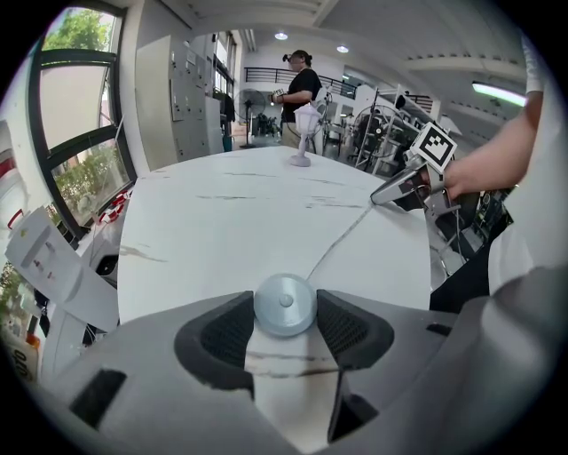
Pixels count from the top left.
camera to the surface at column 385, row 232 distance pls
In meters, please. 0.193 meters
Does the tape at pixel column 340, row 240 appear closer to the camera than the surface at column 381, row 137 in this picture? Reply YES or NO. YES
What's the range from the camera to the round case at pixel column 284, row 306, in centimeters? 8.7 centimeters
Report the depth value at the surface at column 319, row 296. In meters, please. 0.090 meters
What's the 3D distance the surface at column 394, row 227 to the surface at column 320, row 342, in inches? 9.3 inches
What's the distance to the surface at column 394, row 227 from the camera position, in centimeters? 20.8 centimeters
